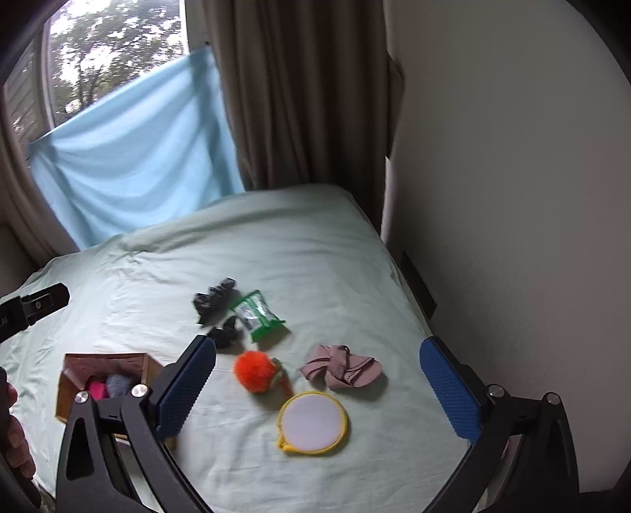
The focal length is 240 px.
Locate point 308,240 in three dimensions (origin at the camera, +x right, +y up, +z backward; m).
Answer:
(-0.015, 0.076, -0.624)

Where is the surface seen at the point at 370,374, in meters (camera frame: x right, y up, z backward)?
(0.088, -0.167, -0.357)

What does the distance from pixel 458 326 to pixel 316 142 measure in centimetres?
72.4

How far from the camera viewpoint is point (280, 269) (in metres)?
0.57

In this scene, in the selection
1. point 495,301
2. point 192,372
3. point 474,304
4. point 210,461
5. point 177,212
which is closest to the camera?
point 192,372

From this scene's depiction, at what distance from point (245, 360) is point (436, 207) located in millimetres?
579

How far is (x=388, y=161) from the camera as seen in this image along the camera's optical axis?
0.78 metres

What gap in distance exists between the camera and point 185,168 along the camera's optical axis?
870 millimetres

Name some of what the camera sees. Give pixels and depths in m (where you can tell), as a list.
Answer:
- orange pompom [253,370]: 0.355 m
- pink scrunchie [342,369]: 0.358 m
- cardboard box [73,389]

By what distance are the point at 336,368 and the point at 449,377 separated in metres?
0.31

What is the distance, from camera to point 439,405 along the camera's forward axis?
0.32 m

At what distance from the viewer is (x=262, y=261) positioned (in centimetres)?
59.4

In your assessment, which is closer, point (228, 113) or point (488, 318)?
point (488, 318)

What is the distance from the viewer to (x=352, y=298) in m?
0.50

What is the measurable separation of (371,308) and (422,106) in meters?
0.54

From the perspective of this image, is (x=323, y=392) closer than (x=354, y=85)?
Yes

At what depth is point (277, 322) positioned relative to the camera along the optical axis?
45.3 cm

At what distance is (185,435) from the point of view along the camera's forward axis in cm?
31.8
